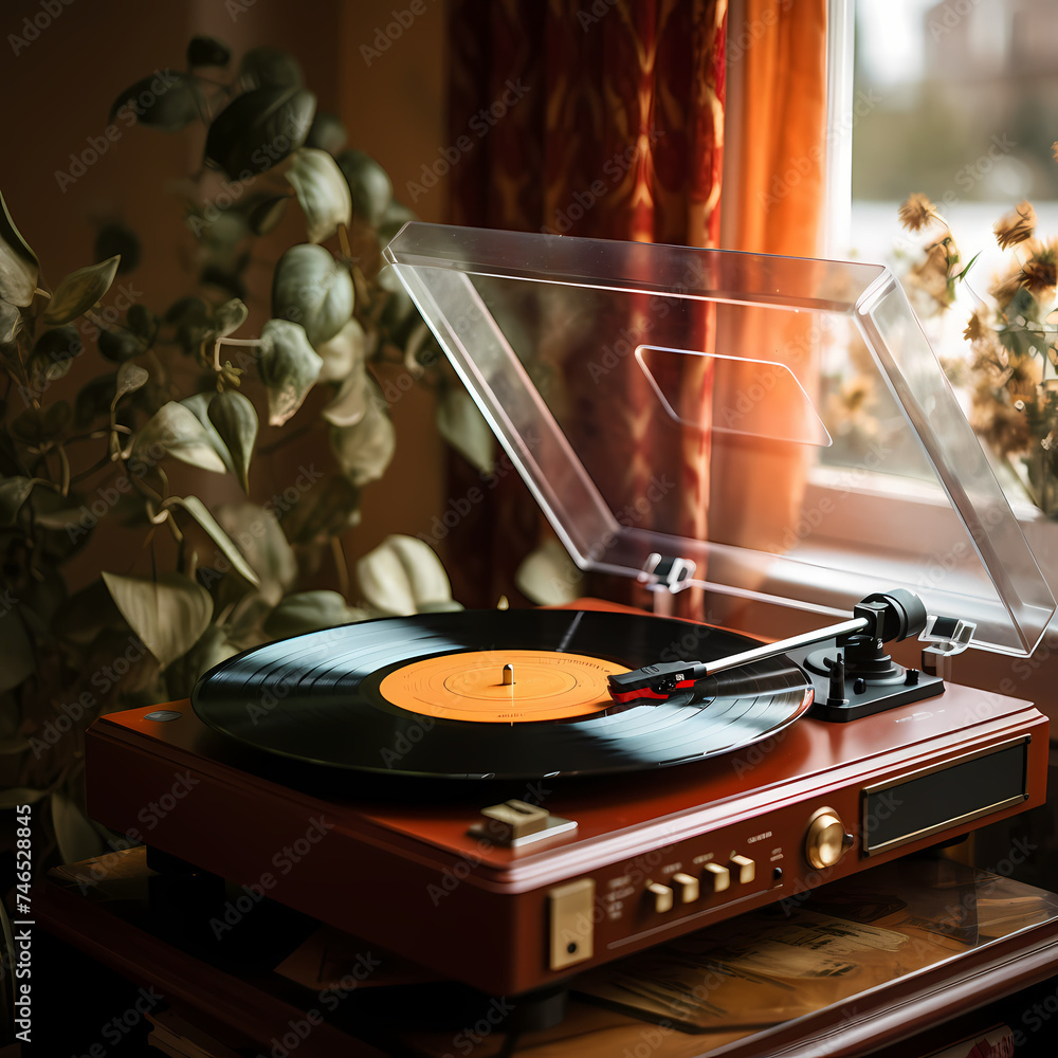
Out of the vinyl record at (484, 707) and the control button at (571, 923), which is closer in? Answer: control button
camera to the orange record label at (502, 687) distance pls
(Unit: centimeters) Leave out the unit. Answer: 94.7
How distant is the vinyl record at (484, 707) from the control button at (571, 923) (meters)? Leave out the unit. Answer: 0.167
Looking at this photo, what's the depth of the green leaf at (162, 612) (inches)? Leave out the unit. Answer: 44.8
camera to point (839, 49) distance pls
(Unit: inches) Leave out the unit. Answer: 49.1
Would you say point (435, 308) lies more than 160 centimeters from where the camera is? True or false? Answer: false
